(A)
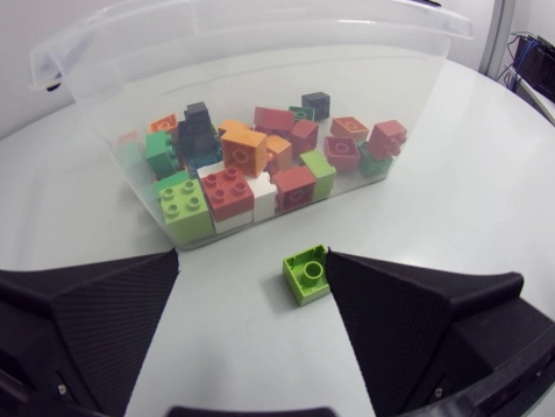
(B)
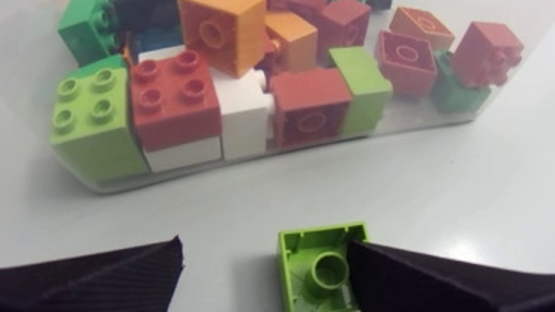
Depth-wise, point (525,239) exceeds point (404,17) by 0.040 metres.
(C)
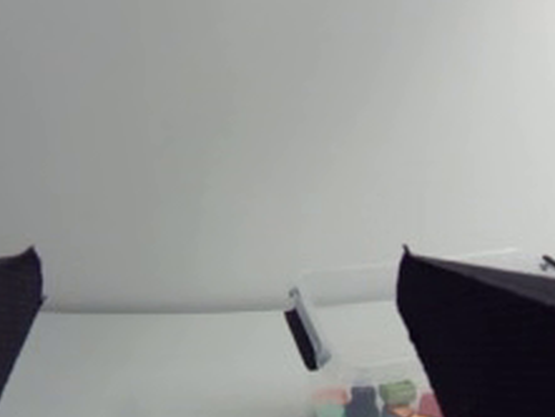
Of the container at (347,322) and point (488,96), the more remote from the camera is point (488,96).
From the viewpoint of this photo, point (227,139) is 0.791 metres away.
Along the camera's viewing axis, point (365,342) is 0.581 metres out.
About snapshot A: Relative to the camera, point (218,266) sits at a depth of 0.200 metres.
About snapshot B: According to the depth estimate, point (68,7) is 0.066 metres from the camera.
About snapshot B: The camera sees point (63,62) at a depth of 0.079 metres.
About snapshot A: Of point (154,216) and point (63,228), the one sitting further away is point (63,228).
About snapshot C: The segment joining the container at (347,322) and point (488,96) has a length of 0.468 metres.
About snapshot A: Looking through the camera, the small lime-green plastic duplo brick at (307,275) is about 0.171 metres away.
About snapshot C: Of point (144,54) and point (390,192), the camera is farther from point (390,192).
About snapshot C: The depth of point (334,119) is 0.808 metres.
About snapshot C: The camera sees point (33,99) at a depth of 0.729 metres.
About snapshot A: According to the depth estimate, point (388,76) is 0.144 metres from the camera.
